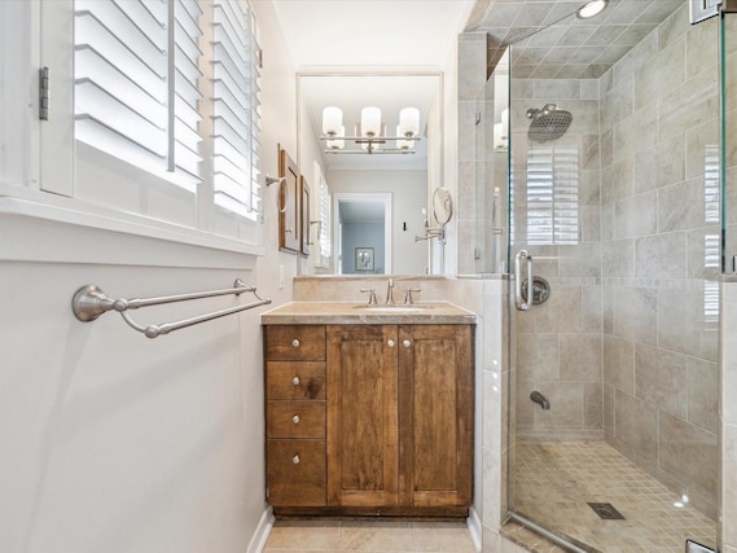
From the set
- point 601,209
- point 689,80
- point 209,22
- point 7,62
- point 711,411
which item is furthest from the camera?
point 601,209

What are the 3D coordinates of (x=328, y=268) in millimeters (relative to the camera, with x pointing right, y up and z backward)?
(-255, 49, -2316)

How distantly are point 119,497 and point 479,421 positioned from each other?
132 cm

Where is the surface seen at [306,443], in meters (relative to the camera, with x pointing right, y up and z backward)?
(-0.28, -0.75, -1.64)

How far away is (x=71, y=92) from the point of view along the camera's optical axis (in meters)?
0.56

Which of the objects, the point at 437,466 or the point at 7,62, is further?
the point at 437,466

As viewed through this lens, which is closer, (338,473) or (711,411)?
(711,411)

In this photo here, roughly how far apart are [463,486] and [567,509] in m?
0.42

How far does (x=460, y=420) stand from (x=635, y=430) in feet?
3.12

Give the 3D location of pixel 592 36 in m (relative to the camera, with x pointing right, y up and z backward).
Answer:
(1.13, 1.21, -1.85)

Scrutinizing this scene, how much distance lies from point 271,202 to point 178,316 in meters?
0.89

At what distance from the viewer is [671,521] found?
1.38 m

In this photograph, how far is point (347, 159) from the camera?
7.81 feet

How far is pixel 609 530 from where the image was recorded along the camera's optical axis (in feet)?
4.66

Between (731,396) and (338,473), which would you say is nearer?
(731,396)

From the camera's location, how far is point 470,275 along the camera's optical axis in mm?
1859

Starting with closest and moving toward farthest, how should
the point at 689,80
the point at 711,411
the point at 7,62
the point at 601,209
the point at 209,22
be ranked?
the point at 7,62, the point at 209,22, the point at 711,411, the point at 689,80, the point at 601,209

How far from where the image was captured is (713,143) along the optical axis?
1.42 meters

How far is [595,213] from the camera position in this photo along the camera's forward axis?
192 cm

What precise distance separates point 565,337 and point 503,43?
1.65 meters

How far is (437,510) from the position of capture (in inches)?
65.5

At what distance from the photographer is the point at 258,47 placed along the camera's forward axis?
147 cm

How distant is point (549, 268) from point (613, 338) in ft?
1.74
